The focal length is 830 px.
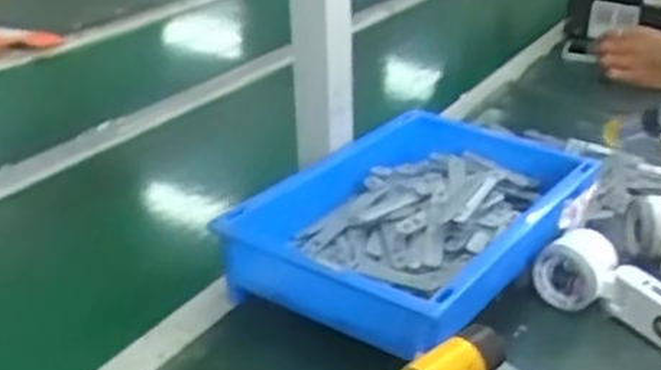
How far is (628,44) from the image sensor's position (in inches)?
49.94

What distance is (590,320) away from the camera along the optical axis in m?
0.687

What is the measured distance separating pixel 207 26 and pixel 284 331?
5.282ft

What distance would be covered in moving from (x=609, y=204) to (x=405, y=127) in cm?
24.5

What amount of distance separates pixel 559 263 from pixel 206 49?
1734mm

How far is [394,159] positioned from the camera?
81.3cm

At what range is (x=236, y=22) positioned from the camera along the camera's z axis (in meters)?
2.078

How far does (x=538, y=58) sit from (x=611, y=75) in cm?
13.2

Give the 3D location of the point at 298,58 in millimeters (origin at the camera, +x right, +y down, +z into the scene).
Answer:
(-29, -116, 771)

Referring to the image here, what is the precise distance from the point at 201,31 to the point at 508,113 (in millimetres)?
1232

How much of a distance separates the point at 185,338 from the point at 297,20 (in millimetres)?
293

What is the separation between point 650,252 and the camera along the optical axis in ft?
2.509

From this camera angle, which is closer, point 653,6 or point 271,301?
point 271,301

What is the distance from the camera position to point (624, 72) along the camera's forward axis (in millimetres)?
1306

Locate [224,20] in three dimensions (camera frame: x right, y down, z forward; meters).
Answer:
(-0.258, -0.404, 2.099)

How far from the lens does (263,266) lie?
648mm

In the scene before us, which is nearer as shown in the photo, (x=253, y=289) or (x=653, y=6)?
(x=253, y=289)

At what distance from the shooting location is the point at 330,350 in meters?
0.639

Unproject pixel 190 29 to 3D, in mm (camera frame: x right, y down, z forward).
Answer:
(-354, -394, 2168)

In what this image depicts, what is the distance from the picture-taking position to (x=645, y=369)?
63.0cm

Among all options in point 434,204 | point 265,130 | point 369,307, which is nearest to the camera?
point 369,307

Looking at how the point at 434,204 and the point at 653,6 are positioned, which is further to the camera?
the point at 653,6

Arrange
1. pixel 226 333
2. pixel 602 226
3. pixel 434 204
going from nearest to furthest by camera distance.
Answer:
pixel 226 333
pixel 434 204
pixel 602 226
